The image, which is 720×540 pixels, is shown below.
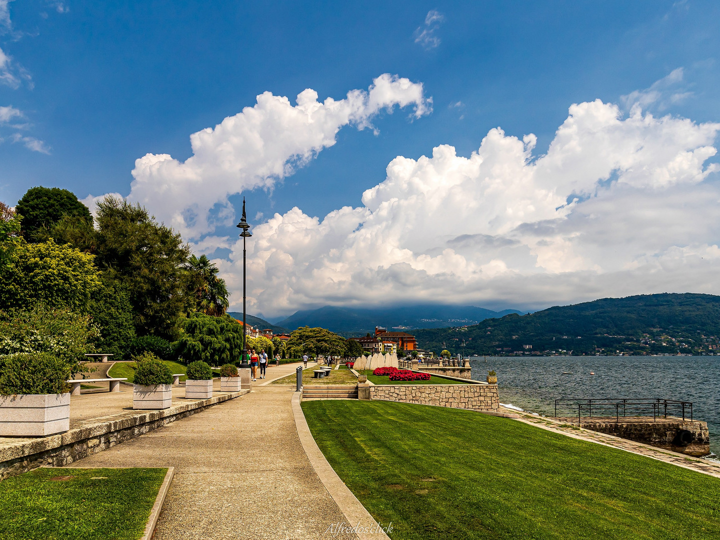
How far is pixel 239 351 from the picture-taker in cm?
4882

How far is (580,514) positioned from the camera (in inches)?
286

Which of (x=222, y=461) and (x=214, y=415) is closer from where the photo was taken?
(x=222, y=461)

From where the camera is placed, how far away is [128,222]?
46.9 metres

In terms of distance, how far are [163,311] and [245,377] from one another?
68.9 ft

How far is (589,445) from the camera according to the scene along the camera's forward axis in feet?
46.5

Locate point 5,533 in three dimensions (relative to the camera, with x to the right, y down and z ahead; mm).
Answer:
(-3817, 2840, 4952)

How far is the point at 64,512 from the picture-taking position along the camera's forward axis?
5.74 m

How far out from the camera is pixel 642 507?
791 centimetres

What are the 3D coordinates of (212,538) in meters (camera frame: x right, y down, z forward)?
(-1.83, 3.33, 5.71)

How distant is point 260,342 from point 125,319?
3703cm

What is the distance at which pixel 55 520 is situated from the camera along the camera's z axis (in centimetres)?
549

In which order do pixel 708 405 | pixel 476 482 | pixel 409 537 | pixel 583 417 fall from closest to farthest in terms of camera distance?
pixel 409 537 < pixel 476 482 < pixel 583 417 < pixel 708 405

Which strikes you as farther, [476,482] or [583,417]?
[583,417]

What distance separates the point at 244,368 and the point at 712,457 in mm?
26788

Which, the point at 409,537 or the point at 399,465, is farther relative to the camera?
the point at 399,465

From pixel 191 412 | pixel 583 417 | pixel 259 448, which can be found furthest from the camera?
pixel 583 417

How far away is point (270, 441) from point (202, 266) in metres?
56.1

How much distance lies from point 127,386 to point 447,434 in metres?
23.0

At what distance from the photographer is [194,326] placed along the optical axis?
46394mm

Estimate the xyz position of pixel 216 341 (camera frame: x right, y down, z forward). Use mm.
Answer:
(-14206, 7031, 45472)

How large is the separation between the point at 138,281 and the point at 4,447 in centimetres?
4069

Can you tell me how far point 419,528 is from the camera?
20.9ft
